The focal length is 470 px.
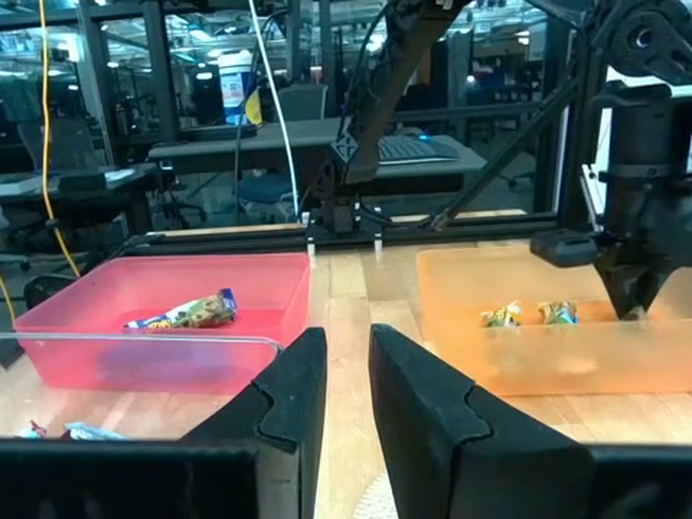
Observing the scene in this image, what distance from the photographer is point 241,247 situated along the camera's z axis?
0.759 metres

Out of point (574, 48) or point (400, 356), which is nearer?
point (400, 356)

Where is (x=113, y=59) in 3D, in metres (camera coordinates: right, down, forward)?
(-1.238, -1.062, 2.378)

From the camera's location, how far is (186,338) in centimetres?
38.8

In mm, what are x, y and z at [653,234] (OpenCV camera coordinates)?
(247, -20, 396)

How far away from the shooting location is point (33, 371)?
1.457ft

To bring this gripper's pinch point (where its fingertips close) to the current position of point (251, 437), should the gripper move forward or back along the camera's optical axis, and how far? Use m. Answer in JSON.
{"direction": "back", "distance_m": 0.053}

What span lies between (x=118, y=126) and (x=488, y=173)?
2.192 m

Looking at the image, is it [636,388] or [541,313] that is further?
[541,313]

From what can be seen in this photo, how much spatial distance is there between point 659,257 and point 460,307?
0.640ft

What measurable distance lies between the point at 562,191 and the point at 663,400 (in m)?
0.439

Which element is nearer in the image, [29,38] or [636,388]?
[636,388]

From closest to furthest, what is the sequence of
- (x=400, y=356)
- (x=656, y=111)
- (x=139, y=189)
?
(x=400, y=356), (x=656, y=111), (x=139, y=189)

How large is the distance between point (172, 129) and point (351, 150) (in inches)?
20.88

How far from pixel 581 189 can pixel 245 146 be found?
62.9 cm

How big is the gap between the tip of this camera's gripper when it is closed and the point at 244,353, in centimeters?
29.4

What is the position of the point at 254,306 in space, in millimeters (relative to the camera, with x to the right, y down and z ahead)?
(-113, 58, 567)

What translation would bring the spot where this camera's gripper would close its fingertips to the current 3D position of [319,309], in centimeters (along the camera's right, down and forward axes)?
(-3.4, 4.0, 45.2)

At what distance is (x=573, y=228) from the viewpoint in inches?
30.16

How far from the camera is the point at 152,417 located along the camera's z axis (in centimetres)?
37.7

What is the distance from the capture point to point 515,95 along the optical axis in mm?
3158

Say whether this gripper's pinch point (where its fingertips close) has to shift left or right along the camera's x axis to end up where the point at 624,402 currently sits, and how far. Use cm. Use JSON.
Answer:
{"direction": "right", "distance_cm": 21.8}

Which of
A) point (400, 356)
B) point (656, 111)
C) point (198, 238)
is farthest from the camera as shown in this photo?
point (198, 238)

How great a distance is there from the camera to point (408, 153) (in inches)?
46.40

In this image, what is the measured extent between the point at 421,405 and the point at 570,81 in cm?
72.9

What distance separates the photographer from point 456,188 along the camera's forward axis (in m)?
1.088

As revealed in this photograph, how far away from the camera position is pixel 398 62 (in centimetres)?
57.0
